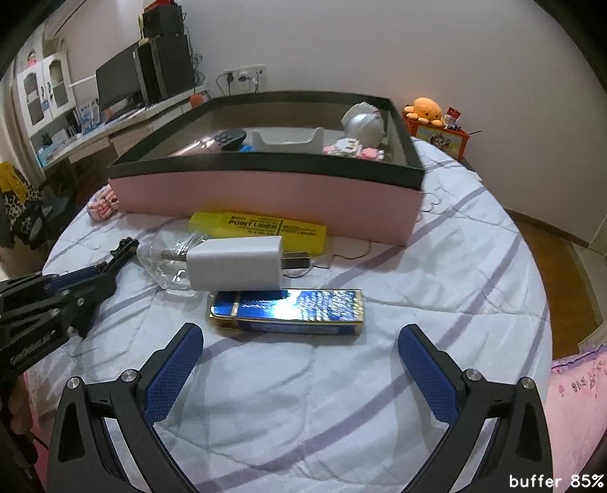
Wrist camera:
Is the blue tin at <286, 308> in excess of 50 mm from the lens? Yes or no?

Yes.

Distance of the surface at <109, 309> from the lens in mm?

About 122 mm.

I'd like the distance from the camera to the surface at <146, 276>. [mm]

About 140 mm.

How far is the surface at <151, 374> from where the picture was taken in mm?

About 63 mm.

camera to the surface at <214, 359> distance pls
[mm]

About 104 mm.

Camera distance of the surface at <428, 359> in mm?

About 76 mm.

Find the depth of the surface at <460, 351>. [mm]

About 96 mm.

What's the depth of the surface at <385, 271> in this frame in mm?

About 134 mm.

